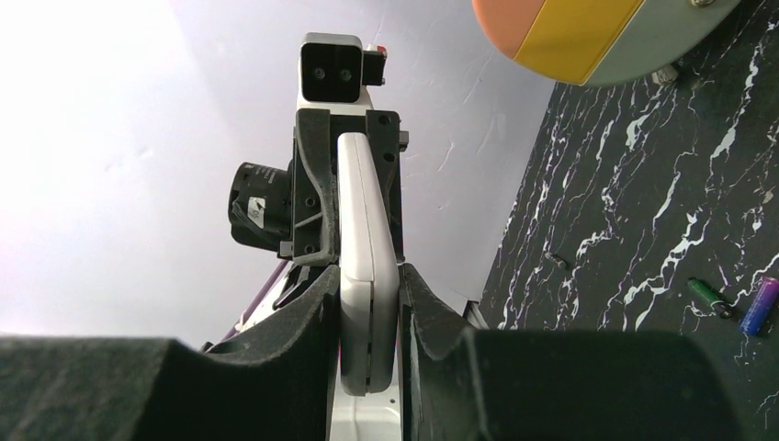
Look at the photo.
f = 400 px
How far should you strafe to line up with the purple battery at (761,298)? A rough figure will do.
right by 27 cm
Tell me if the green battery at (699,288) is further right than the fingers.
yes
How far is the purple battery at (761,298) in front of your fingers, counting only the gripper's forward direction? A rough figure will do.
5 cm
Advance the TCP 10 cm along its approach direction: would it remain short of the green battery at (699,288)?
no
